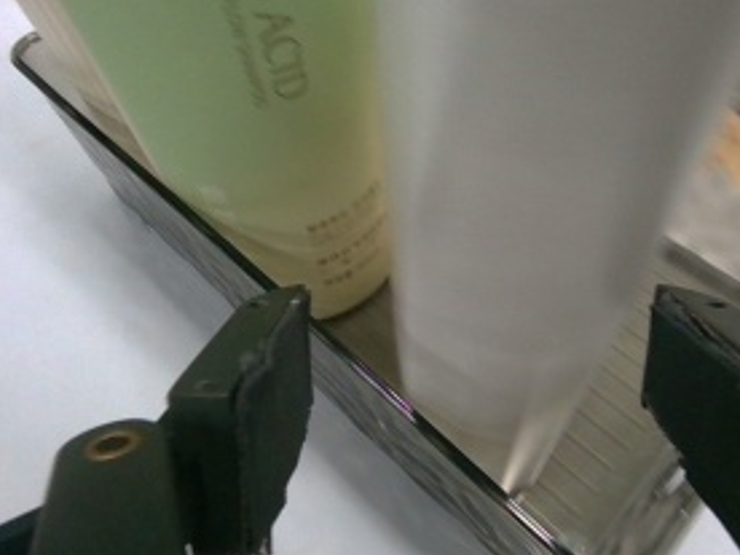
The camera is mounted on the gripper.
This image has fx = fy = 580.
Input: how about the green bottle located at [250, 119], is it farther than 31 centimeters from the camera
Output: no
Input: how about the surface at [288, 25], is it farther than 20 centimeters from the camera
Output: no
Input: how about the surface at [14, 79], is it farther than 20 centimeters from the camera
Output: yes
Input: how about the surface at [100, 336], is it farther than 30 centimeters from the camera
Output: no
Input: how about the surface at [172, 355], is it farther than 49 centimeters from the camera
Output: no
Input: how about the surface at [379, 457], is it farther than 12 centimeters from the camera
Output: yes
